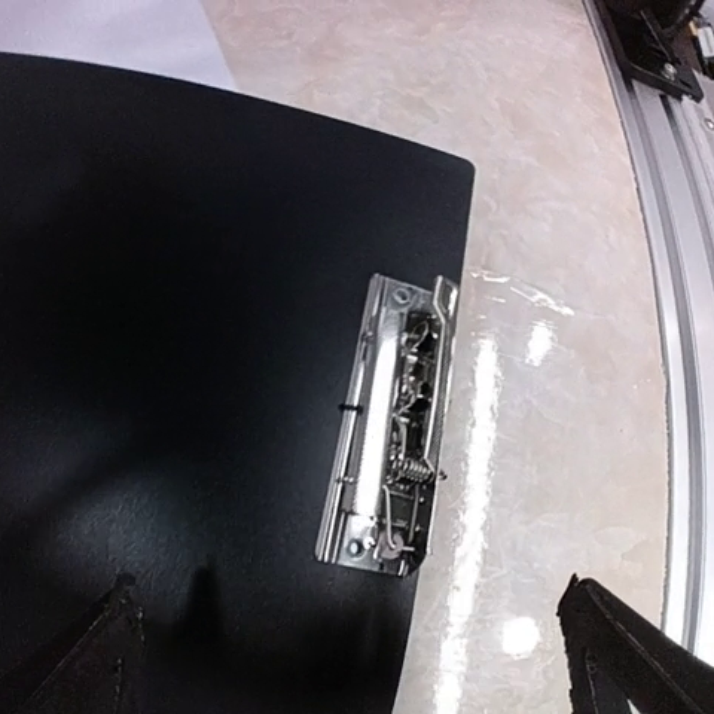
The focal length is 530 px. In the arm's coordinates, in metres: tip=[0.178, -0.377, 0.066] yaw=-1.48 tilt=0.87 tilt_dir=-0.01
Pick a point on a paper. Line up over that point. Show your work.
Paper: pixel (167, 37)
Going straight down, the gripper lands at: (328, 602)
Error right in the picture ≈ -0.088 m
Error up in the picture ≈ 0.265 m
Picture right, in the arm's axes = (cos(yaw), sin(yaw)) = (cos(-1.48), sin(-1.48)) = (0.091, -0.996)
Picture up, in the arm's axes = (-sin(yaw), cos(yaw)) = (0.996, 0.091)
Move = error right · picture right + error up · picture up = -0.088 · (0.091, -0.996) + 0.265 · (0.996, 0.091) = (0.256, 0.112) m
Goal = tip + move = (0.178, -0.377) + (0.256, 0.112) = (0.434, -0.265) m
Distance to move = √(0.256² + 0.112²) = 0.279 m
Already lined up (within 0.02 m)? 0.279 ≥ 0.02, so no
